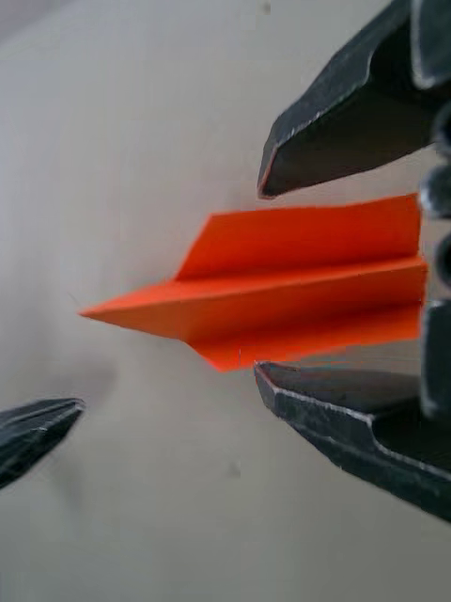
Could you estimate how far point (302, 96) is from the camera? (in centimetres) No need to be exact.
7 centimetres.
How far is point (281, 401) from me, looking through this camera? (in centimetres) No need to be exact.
8 centimetres.
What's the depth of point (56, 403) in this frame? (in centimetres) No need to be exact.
19 centimetres.
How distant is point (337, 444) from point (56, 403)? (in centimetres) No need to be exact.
17 centimetres.
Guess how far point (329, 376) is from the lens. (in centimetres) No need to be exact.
8 centimetres.
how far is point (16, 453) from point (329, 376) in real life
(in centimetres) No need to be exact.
17 centimetres.
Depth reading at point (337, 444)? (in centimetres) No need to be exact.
6 centimetres.
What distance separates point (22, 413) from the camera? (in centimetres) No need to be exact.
19 centimetres.
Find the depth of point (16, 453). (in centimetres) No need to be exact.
18 centimetres.
